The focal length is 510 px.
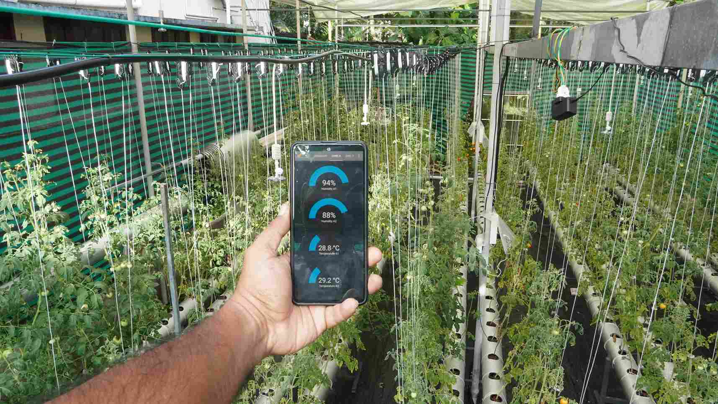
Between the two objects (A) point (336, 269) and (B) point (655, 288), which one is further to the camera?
(B) point (655, 288)

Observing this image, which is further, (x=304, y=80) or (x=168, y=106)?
(x=304, y=80)

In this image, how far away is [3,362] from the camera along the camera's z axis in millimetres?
1868

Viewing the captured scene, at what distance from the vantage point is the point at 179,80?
217 centimetres

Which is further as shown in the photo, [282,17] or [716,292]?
[282,17]

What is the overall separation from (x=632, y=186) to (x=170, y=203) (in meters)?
5.25

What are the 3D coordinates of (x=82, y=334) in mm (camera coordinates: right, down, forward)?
(-1259, 605, 2334)

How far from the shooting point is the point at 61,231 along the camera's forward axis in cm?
230

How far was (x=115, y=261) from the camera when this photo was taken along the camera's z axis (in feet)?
9.49

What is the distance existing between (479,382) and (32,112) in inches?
148

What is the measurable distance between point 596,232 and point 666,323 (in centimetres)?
179

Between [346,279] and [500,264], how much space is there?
3620mm

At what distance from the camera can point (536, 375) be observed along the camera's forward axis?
2.68 m

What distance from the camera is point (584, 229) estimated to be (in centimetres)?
451

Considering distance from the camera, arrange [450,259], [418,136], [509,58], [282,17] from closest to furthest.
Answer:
1. [509,58]
2. [450,259]
3. [418,136]
4. [282,17]

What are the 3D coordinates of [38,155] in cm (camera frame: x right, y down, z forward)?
(-158, -23, 252)

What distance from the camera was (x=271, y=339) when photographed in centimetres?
131

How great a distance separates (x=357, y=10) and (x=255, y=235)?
6075 millimetres

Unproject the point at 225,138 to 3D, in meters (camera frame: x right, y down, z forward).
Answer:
(-1.52, -0.73, 5.85)

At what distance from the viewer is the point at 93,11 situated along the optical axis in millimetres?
6066

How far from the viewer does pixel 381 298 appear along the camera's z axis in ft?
12.1

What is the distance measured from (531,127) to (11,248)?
6.93 metres

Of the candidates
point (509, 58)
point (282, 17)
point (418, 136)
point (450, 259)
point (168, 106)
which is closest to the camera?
point (509, 58)
